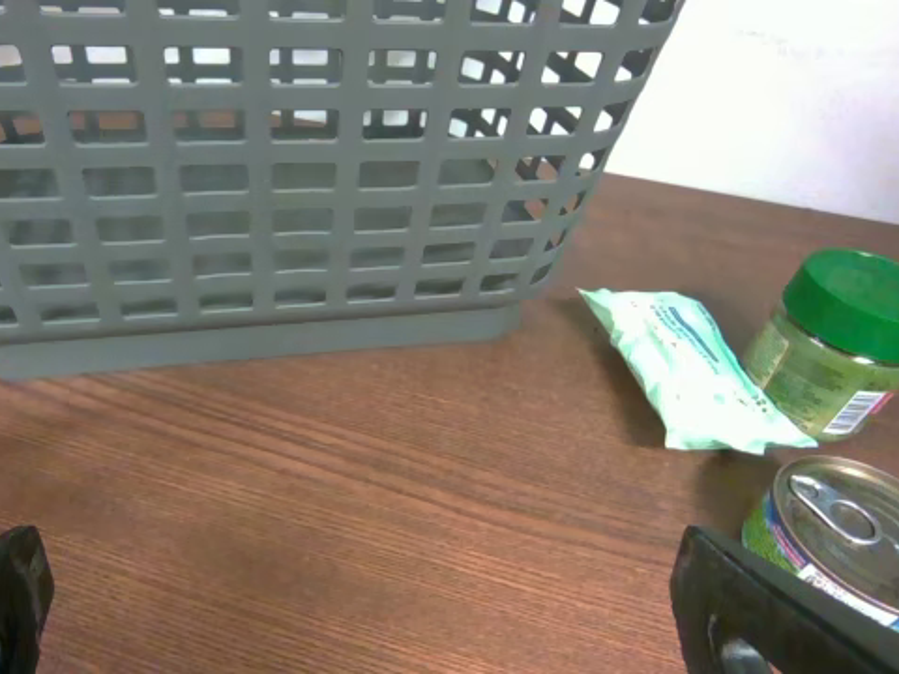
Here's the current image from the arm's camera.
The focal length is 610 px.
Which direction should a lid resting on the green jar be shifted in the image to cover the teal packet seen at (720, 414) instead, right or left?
left
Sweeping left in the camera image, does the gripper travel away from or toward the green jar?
away from
